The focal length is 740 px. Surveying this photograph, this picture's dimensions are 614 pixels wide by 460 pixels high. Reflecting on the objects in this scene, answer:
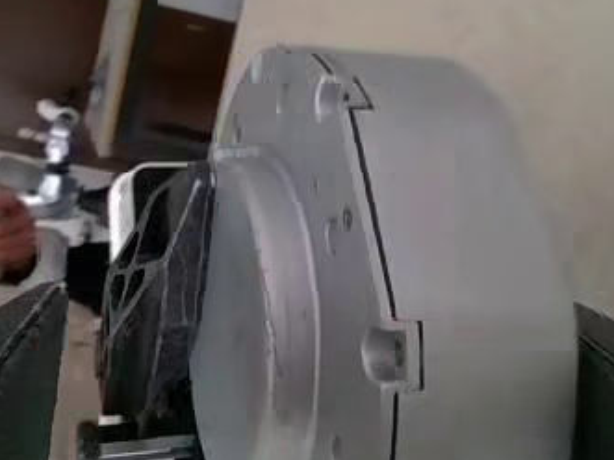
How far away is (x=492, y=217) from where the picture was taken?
0.084 meters

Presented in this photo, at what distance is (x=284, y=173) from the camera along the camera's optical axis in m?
0.101

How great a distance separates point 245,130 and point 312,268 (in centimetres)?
3.2

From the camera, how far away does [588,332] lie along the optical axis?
0.087 metres

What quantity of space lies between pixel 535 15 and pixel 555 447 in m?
0.202

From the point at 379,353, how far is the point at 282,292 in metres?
0.019

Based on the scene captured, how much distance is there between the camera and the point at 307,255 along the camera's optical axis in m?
0.095

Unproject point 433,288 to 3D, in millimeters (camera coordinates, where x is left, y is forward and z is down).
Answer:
(-13, 79, 6)

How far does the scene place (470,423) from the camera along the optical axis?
0.260 ft

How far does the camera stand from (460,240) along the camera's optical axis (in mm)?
82

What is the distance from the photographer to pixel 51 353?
89 millimetres

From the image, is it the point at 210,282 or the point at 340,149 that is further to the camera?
the point at 210,282

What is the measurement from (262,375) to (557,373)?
0.035 m

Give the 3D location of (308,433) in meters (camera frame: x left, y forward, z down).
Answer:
(0.000, 0.095, 0.026)

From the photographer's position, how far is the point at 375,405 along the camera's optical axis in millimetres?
78

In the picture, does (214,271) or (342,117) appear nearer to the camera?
(342,117)

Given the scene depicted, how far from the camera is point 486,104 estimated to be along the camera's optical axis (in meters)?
0.095

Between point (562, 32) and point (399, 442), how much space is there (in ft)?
0.643

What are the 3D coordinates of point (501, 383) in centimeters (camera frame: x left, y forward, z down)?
(-2.0, 8.0, 1.6)

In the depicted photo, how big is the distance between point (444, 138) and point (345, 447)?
38 millimetres

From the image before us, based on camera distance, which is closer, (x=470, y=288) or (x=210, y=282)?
(x=470, y=288)
